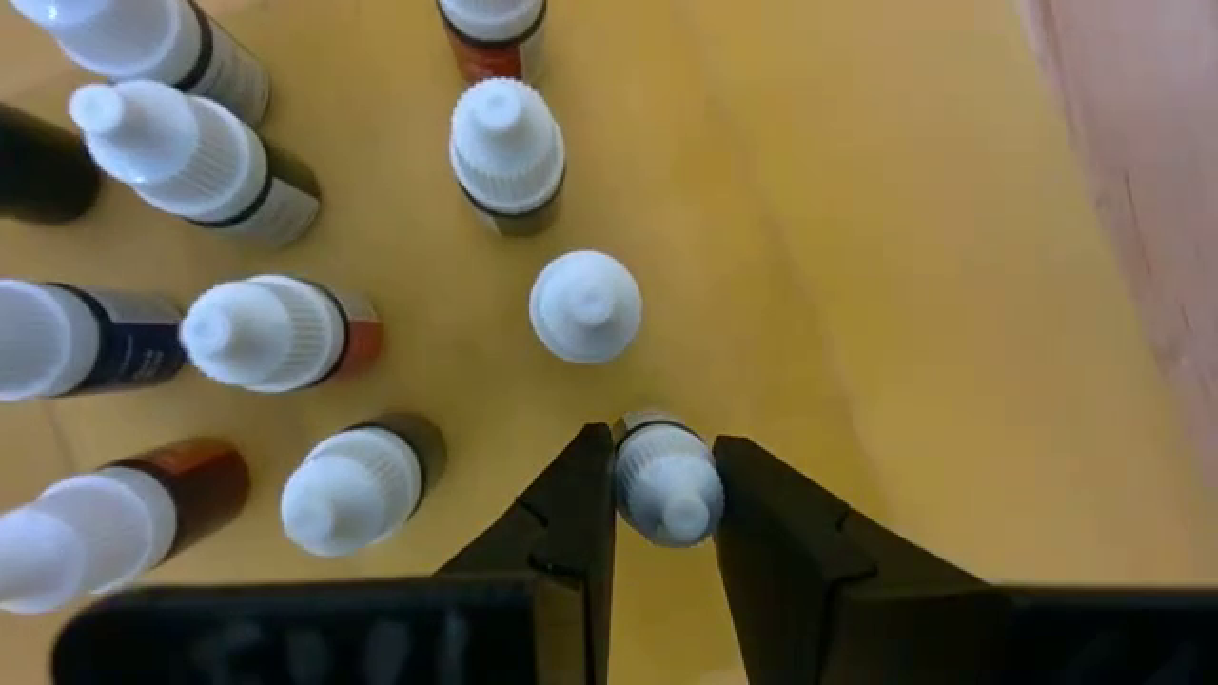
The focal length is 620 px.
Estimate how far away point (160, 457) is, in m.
0.104
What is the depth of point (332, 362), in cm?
9.6
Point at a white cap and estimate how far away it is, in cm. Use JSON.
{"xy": [353, 491], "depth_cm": 8.4}
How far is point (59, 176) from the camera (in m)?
0.109
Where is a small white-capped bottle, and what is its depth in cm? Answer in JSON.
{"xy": [172, 143], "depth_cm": 8.0}
